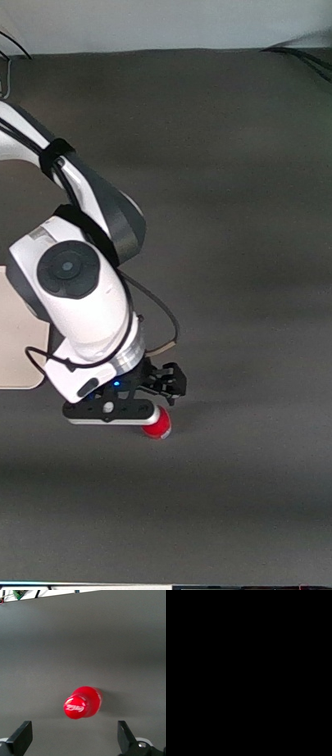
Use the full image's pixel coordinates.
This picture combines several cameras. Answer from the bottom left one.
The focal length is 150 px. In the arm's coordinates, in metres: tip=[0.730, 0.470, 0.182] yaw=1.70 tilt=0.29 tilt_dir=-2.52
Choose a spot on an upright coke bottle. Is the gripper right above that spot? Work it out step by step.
Upright coke bottle: at (82, 702)
Spot straight below the gripper: (76, 720)
Error right in the picture ≈ 0.009 m
Error up in the picture ≈ 0.021 m
Picture right, in the arm's axes = (cos(yaw), sin(yaw)) = (cos(1.70), sin(1.70)) = (-0.129, 0.992)
Picture up, in the arm's axes = (-sin(yaw), cos(yaw)) = (-0.992, -0.129)
Move = error right × picture right + error up × picture up = 0.009 × (-0.129, 0.992) + 0.021 × (-0.992, -0.129) = (-0.022, 0.006) m
Goal = tip + move = (0.730, 0.470) + (-0.022, 0.006) = (0.708, 0.476) m
Length of the move = √((-0.022)² + 0.006²) = 0.023 m
Lined up (within 0.02 m)? 0.023 ≥ 0.02, so no
